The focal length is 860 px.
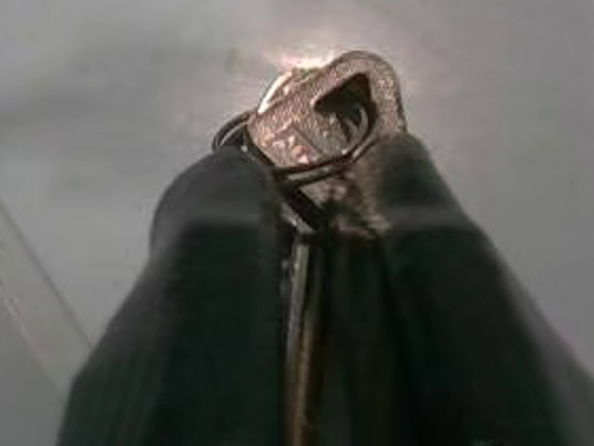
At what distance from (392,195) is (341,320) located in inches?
0.62

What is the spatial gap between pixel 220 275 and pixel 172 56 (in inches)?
2.14

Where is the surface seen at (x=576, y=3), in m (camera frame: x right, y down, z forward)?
(0.043, -0.035, 0.134)

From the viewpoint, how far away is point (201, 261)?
2.92 inches

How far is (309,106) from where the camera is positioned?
4.81 inches

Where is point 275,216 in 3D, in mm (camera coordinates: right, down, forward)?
(-2, -1, 85)

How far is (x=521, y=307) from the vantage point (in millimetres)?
71

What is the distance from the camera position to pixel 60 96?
0.369 feet

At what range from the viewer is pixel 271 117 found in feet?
0.388

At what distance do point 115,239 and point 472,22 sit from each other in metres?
0.064

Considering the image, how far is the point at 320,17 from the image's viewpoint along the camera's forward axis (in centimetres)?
12.4

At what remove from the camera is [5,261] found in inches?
3.96

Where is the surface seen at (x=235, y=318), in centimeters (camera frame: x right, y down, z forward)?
(-0.5, 0.7, 6.8)

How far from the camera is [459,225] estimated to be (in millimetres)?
78

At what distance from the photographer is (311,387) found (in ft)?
0.350

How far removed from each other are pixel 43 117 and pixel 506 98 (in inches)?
2.57
